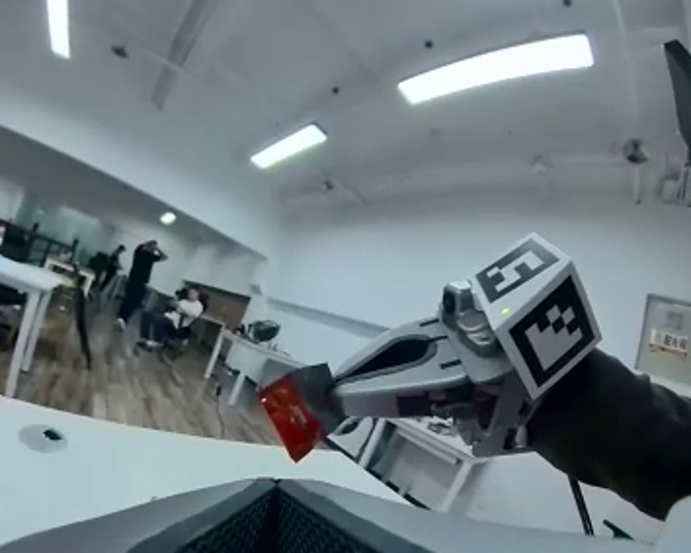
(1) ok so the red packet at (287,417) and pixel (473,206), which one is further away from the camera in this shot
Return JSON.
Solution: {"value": "pixel (473,206)"}
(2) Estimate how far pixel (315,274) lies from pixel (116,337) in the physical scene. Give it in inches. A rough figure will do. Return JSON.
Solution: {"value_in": 120}
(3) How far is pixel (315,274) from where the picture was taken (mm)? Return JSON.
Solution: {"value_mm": 4295}
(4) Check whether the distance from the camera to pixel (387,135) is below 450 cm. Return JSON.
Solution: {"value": true}
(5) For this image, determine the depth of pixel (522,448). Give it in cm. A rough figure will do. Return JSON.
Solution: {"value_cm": 21}
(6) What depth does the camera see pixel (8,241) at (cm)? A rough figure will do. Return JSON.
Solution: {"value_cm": 162}
